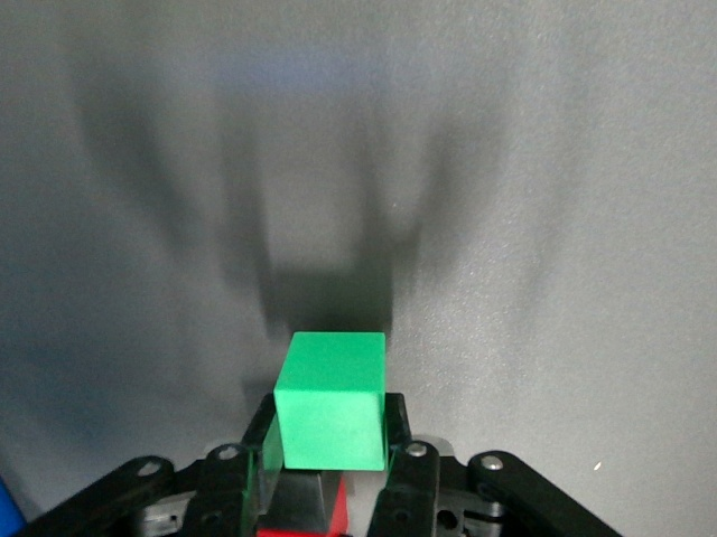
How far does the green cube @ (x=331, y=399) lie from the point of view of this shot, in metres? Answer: 0.138m
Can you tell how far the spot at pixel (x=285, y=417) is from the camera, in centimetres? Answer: 14.2cm
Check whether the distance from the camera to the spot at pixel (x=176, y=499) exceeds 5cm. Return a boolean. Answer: true
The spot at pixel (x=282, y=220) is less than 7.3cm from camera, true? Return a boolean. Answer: false
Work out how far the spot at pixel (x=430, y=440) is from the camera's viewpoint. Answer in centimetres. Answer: 18.8cm
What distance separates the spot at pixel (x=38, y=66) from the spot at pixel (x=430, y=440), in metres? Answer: 0.202m
